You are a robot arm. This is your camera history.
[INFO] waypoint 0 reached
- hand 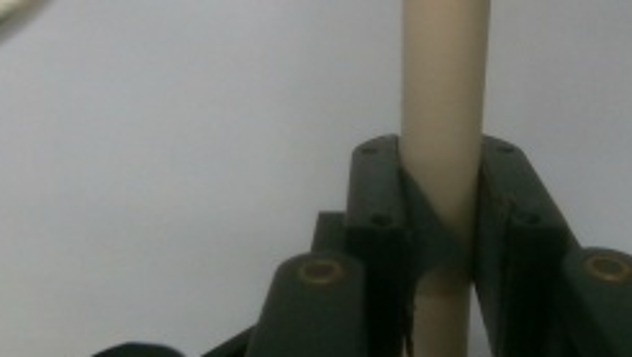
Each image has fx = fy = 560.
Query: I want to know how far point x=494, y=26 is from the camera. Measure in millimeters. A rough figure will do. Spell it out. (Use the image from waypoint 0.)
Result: one hundred fifty-five millimetres
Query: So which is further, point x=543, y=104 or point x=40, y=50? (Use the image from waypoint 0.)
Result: point x=40, y=50
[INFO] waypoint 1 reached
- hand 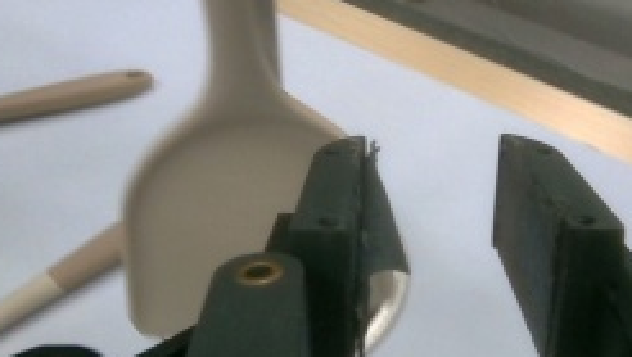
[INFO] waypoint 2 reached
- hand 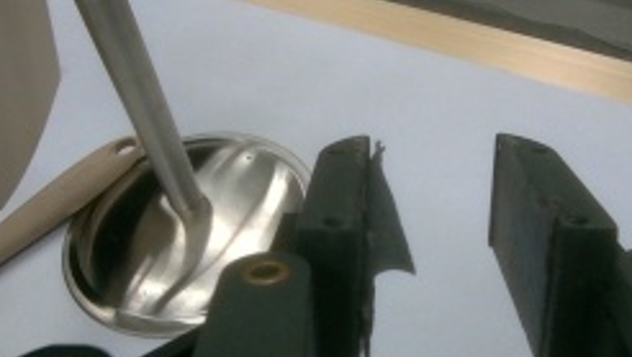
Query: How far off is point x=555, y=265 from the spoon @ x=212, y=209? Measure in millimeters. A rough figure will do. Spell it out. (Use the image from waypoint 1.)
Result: one hundred twenty-two millimetres
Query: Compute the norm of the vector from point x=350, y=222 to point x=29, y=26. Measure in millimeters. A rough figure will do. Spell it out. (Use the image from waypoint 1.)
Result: five hundred twenty-one millimetres
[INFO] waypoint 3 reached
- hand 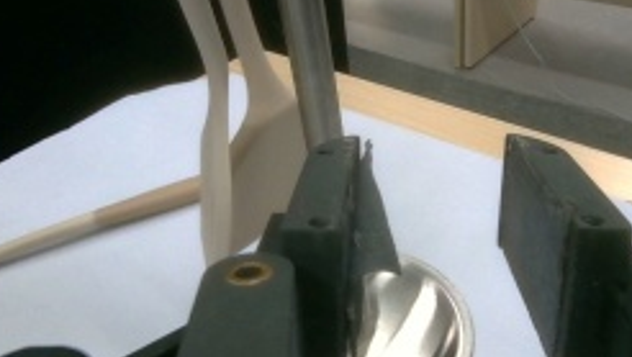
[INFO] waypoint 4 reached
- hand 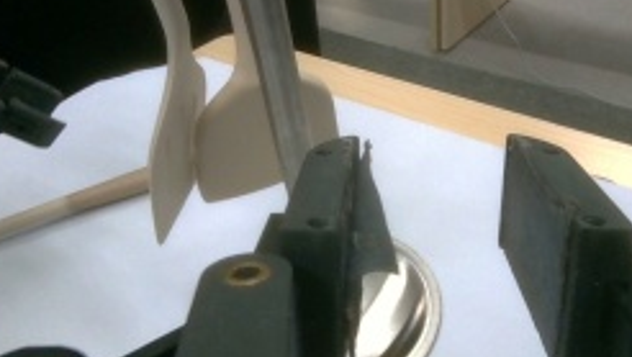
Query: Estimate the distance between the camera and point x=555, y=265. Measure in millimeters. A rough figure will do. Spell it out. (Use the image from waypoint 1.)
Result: seventy-four millimetres
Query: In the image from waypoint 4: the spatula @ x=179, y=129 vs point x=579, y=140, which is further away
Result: point x=579, y=140
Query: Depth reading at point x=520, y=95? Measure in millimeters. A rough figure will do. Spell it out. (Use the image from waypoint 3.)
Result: one thousand seven hundred eighteen millimetres
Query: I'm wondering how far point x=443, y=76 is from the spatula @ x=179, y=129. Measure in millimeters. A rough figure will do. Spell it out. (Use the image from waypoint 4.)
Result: one thousand six hundred fourteen millimetres
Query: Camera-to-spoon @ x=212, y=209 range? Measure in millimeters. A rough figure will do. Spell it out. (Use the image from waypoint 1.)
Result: one hundred seventy-eight millimetres
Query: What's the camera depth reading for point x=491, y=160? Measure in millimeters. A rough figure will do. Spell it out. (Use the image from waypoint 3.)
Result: four hundred ninety millimetres
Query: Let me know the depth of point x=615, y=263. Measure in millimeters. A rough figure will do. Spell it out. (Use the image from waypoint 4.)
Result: seventy millimetres
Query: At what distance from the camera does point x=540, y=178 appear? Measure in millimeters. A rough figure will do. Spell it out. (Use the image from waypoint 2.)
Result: eighty-two millimetres
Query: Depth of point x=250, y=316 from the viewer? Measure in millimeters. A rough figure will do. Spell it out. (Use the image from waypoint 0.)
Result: one hundred seventy-five millimetres
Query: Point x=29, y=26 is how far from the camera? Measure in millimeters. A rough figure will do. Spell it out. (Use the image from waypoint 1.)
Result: five hundred thirteen millimetres
